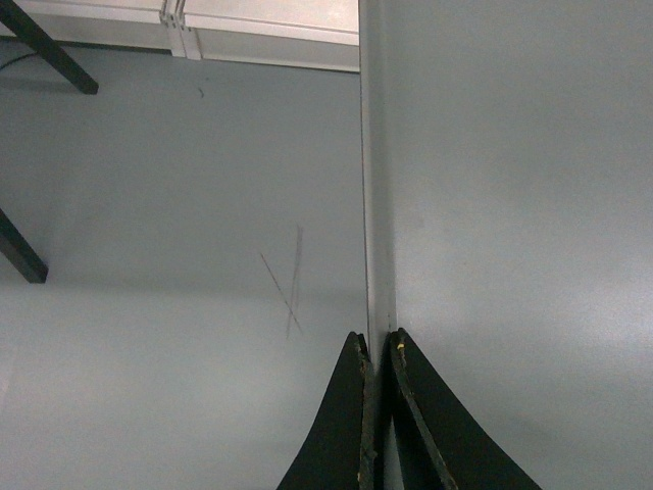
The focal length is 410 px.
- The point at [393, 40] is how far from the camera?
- roughly 13.5 cm
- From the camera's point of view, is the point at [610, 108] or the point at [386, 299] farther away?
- the point at [610, 108]
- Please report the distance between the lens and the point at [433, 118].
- roughly 12.4 cm
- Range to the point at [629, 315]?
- roughly 11.4 cm
